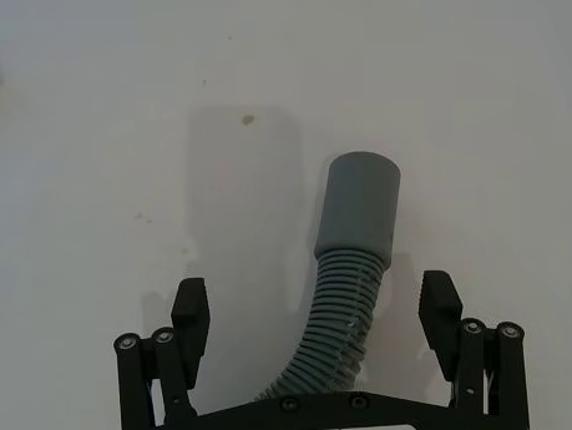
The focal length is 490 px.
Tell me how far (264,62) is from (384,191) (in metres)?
0.093

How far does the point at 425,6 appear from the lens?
0.775 feet

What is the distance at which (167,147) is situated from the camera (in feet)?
0.667

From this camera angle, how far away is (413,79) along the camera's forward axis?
8.59 inches

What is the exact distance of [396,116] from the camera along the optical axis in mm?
210

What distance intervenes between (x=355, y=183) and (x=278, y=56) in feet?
0.291

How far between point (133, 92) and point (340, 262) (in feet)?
0.400

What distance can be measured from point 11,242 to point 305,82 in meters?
0.135

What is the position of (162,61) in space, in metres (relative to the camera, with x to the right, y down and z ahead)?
(-0.054, -0.067, 0.220)

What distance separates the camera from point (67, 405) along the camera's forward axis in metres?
0.164

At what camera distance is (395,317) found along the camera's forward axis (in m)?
0.175

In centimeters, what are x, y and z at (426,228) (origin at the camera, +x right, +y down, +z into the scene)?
(5.5, 0.5, 18.9)

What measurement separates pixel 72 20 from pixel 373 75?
0.460 ft

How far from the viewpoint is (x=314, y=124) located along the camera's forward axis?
0.681 ft

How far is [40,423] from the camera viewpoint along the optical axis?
0.162 m

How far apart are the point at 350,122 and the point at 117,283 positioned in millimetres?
113

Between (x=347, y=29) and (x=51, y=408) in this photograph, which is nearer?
(x=51, y=408)

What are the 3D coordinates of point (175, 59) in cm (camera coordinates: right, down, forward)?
(-4.9, -6.9, 22.1)

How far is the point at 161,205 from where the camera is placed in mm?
194
